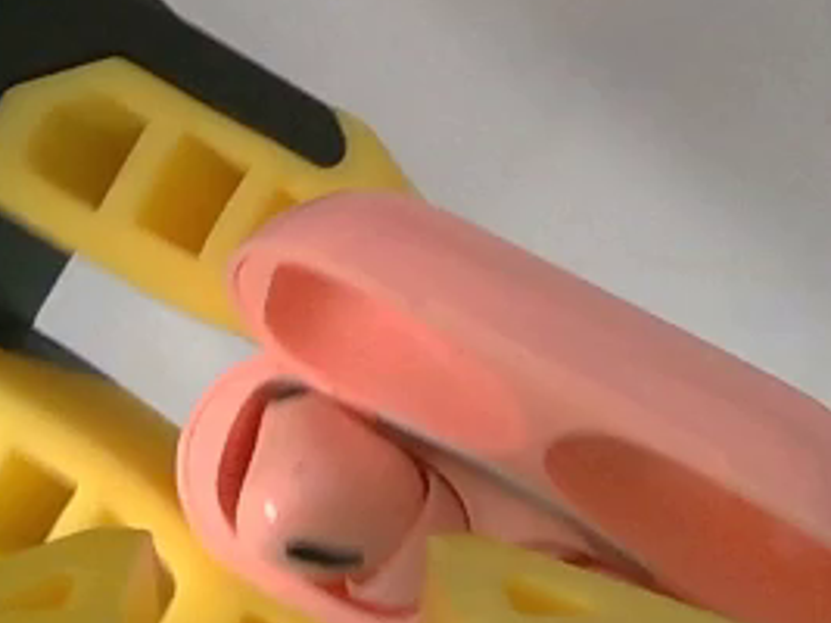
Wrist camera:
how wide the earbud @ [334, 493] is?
~1.6 centimeters
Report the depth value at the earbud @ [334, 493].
~10.6 centimeters
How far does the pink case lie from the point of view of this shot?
~9.5 centimeters
